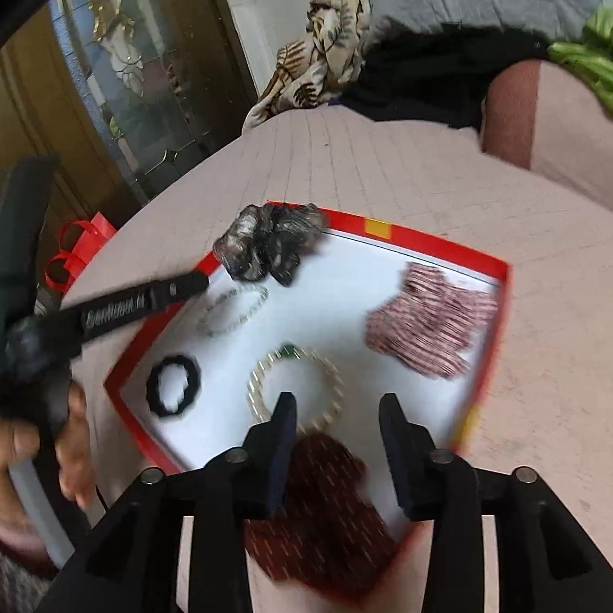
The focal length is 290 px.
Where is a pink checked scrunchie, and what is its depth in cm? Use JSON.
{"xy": [431, 321], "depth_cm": 18.1}
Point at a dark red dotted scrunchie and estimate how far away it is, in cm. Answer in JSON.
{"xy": [318, 509], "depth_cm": 12.6}
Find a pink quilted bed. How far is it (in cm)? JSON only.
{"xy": [554, 330], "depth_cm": 19.5}
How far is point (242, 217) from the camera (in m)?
0.247
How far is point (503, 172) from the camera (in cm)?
34.6
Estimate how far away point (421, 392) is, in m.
0.182
